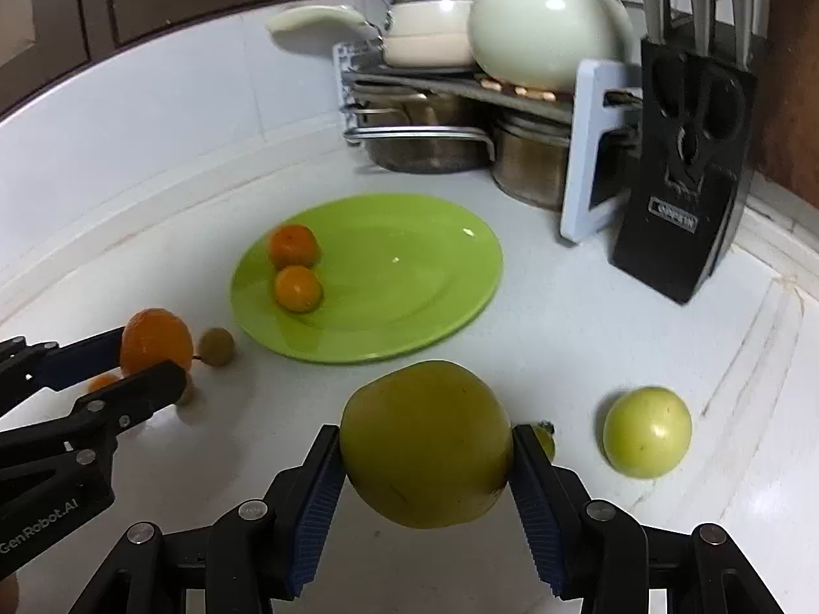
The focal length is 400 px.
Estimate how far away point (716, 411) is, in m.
0.210
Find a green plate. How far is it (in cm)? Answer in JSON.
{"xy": [407, 267], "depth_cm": 32.3}
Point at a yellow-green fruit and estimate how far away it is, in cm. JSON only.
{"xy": [426, 434], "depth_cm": 9.5}
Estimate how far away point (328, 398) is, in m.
0.239
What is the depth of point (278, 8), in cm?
38.7
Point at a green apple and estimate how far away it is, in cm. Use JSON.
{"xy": [646, 437], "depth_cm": 16.7}
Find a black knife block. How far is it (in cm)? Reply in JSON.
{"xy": [688, 191], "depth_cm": 24.1}
